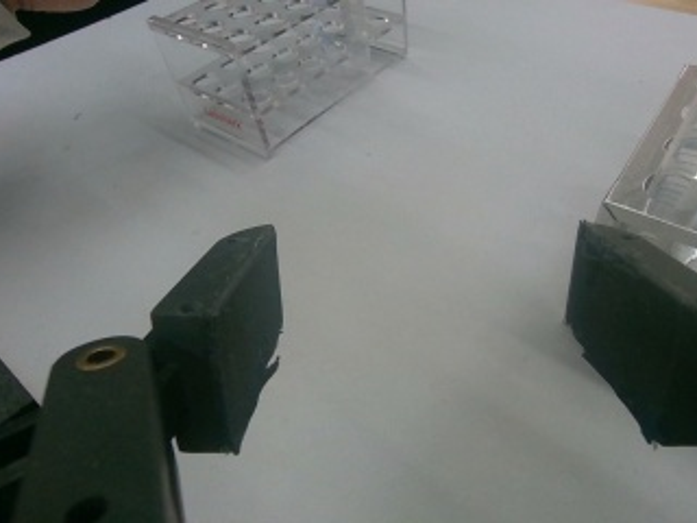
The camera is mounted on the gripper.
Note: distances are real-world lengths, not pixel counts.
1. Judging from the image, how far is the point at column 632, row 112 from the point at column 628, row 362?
Best guess: 27.6 cm.
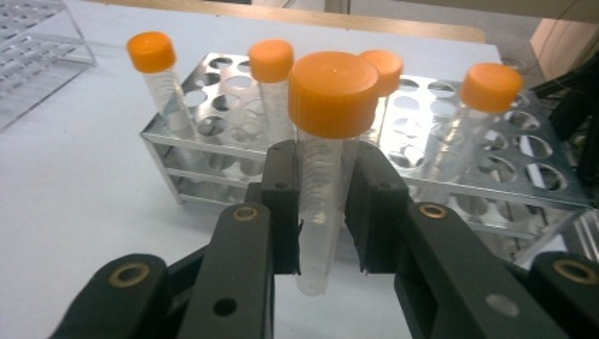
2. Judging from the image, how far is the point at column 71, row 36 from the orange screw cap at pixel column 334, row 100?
Best guess: 53.0 cm.
